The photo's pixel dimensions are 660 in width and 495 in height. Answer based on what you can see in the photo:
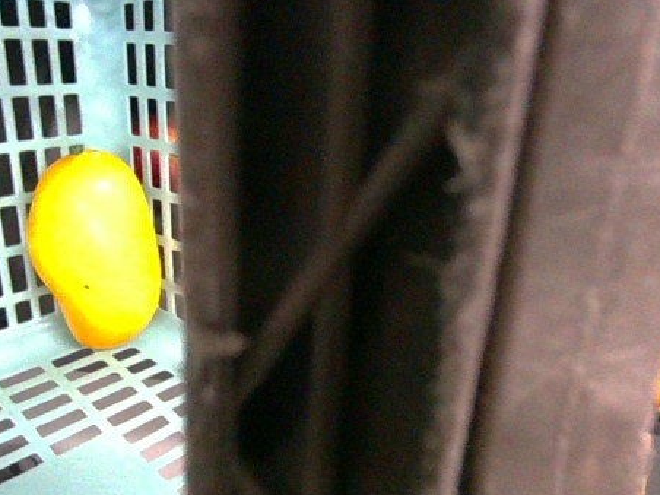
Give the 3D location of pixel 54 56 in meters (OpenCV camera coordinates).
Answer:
(-0.133, -0.092, 0.277)

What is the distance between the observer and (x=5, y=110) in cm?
26.3

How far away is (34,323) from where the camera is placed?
30.7 centimetres

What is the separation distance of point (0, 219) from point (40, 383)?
0.085m

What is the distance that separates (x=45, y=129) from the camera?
283 mm

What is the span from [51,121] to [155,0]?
0.078 metres

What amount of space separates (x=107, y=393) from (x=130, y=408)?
0.017 m

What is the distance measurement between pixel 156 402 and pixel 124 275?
6.6 cm

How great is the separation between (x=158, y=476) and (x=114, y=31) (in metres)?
0.217

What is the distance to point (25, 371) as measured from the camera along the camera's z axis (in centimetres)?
29.5

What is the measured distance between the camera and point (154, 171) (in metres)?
0.300

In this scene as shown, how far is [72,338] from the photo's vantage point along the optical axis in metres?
0.317

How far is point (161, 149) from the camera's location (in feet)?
0.942

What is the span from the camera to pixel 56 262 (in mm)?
279

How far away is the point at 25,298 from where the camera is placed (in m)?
0.300

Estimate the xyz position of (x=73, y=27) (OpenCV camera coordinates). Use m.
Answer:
(-0.128, -0.110, 0.287)

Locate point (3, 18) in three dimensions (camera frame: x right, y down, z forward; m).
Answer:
(-0.149, -0.105, 0.261)

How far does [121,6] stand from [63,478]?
224 mm
